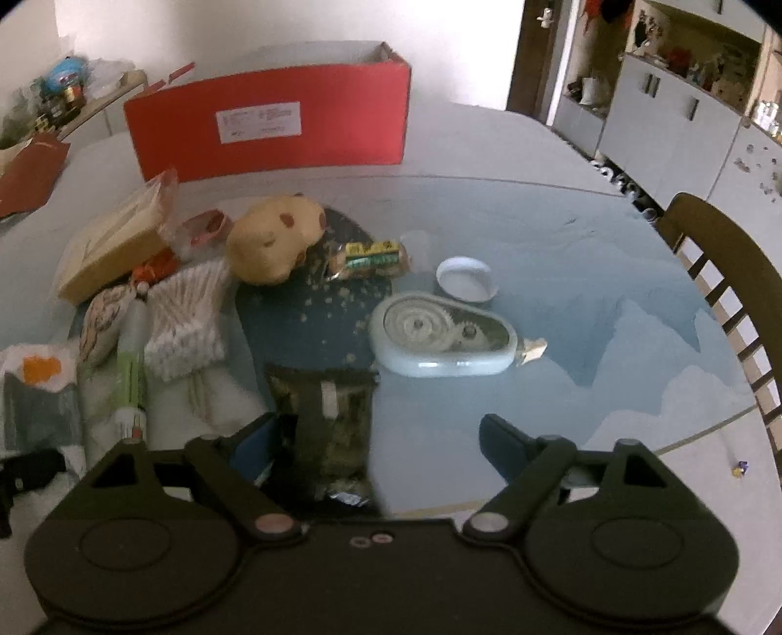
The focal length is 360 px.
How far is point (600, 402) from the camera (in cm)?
18.6
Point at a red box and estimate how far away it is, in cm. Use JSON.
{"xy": [240, 122], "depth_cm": 28.2}
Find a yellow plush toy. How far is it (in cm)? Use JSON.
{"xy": [270, 239], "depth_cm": 19.2}
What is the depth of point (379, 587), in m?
0.042
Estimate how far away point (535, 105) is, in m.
2.526
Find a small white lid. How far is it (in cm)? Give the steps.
Position in the image: (465, 279)
Endpoints: (436, 273), (494, 285)
Apparent size = sqrt((494 - 436)^2 + (285 - 273)^2) = 59 px
Actual size ≈ 3.9 cm
Depth = focal length * actual size / apparent size = 360 * 3.9 / 59 = 23.8 cm
